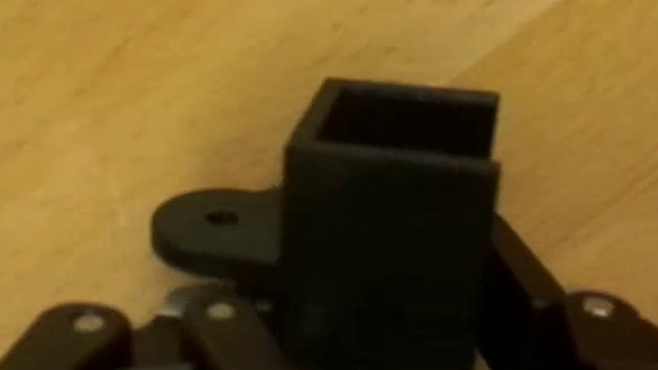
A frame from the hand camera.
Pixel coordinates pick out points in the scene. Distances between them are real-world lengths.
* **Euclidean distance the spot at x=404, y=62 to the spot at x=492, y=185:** 3.4 cm.
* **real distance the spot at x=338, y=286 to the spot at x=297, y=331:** 1.1 cm.
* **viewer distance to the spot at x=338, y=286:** 13.9 cm.
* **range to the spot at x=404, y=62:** 15.7 cm.
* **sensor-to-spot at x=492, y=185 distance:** 13.3 cm.
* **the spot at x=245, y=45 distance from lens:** 15.0 cm.
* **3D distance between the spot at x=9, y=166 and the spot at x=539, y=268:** 9.7 cm.
